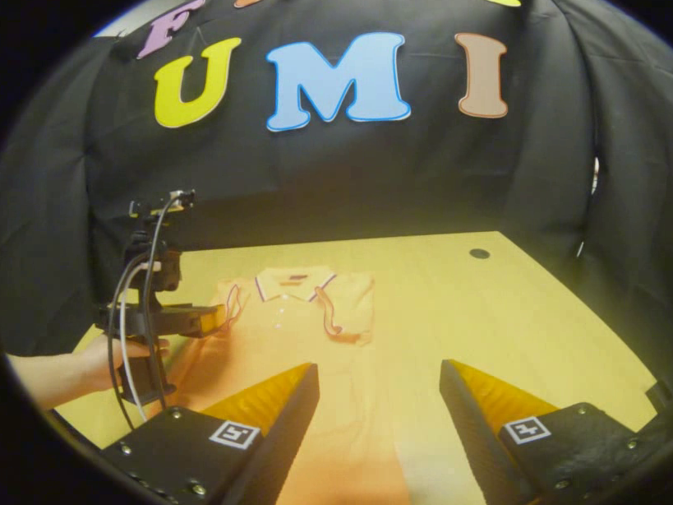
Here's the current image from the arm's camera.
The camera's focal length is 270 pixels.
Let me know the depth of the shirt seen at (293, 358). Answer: 344 millimeters
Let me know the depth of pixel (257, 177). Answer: 640 millimeters
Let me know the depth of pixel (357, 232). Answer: 707 millimeters
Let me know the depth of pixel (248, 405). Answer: 91 millimeters
